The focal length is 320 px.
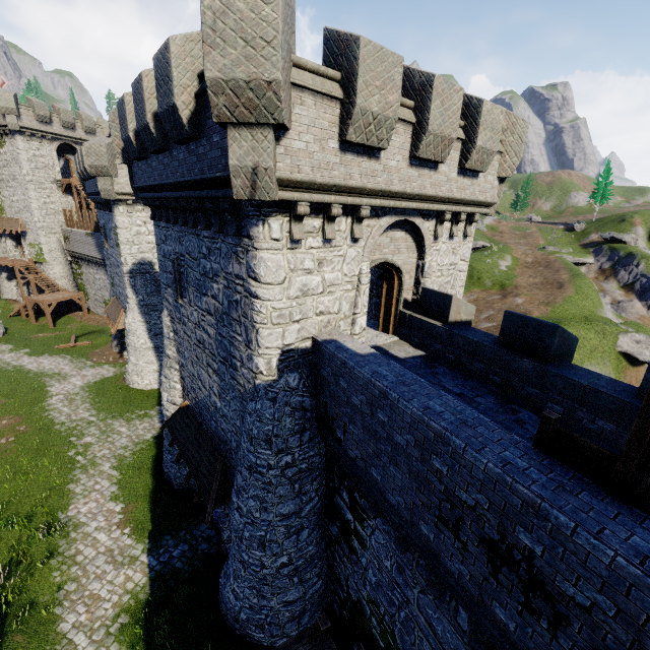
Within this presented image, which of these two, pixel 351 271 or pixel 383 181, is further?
pixel 351 271

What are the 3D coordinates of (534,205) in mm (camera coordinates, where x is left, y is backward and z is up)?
(-50133, -77688, 28526)

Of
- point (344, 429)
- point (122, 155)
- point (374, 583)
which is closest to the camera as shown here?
point (344, 429)

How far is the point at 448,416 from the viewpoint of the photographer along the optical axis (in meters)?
5.60

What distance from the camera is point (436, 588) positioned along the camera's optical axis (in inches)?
252

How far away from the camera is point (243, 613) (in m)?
10.4

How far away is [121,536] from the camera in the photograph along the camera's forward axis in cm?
1416

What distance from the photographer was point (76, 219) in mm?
41188

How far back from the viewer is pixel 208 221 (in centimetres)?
926

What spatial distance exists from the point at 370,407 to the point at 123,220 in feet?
75.0

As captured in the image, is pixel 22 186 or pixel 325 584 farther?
pixel 22 186

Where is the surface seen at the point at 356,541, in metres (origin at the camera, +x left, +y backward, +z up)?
(-0.92, -9.35, -6.24)

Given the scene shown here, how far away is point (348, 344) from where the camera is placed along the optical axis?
8.46m

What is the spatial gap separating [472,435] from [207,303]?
28.3 ft

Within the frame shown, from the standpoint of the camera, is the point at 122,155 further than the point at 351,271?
Yes

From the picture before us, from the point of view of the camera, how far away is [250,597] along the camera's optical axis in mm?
10180

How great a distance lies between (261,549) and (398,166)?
11.5 metres

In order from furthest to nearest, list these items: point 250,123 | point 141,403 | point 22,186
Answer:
1. point 22,186
2. point 141,403
3. point 250,123

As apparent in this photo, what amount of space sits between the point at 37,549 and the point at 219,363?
1201 centimetres

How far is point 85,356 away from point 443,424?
34692 millimetres

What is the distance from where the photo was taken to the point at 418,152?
8602 mm

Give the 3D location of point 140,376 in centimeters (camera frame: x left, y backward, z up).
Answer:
(1429, -2520, -398)

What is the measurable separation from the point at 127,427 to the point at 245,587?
15.1 m
